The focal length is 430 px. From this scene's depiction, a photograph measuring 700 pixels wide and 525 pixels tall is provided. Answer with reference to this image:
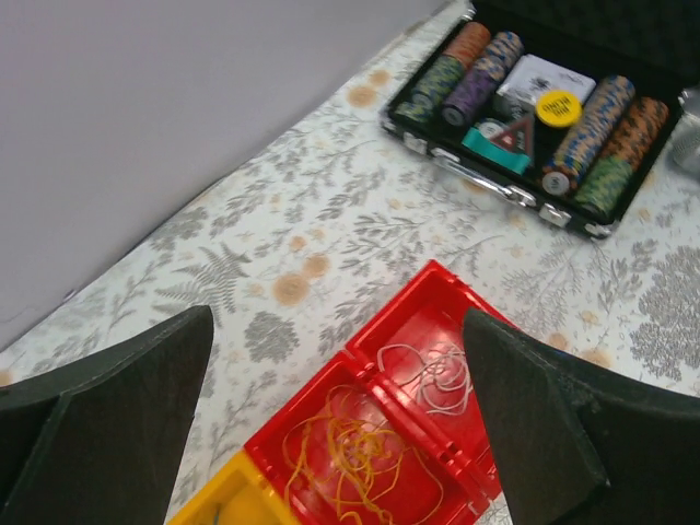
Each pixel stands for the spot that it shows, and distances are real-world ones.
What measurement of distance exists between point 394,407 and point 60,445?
0.318 meters

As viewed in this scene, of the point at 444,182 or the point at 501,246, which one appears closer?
the point at 501,246

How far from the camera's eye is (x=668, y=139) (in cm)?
49.9

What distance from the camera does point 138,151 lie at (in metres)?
0.454

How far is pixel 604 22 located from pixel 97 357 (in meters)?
0.628

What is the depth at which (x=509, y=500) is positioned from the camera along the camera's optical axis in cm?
11.0

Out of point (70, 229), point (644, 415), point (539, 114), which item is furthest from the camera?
point (539, 114)

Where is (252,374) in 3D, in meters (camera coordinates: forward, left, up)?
(0.463, 0.096, -0.117)

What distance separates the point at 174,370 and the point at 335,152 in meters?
0.479

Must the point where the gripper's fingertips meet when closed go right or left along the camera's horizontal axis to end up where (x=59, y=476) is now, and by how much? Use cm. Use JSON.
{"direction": "left", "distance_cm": 4.5}

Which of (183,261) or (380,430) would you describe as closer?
(380,430)

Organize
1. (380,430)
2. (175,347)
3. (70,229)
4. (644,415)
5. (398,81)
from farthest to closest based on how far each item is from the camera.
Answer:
(398,81)
(70,229)
(380,430)
(175,347)
(644,415)

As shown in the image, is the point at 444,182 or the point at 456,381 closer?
the point at 456,381

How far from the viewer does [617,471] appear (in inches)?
2.64

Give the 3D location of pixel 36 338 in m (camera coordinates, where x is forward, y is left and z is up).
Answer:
(0.506, 0.364, -0.086)

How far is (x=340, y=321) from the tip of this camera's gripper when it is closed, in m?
0.328

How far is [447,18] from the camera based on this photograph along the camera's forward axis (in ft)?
2.072

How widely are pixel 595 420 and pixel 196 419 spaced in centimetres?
44.8

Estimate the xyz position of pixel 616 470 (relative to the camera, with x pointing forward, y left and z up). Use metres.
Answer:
(0.067, -0.044, -0.032)

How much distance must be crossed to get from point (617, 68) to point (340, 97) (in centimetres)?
34.7

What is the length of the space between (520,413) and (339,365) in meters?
0.286

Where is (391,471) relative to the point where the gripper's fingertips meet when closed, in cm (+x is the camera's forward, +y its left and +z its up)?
(25.8, -4.9, -17.8)

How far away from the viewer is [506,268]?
0.476 meters

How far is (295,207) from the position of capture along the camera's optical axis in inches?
21.09

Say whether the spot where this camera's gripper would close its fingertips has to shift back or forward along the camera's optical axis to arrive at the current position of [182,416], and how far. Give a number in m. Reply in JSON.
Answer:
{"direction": "back", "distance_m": 0.027}

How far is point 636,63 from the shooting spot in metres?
0.509

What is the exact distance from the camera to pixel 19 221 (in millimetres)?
413
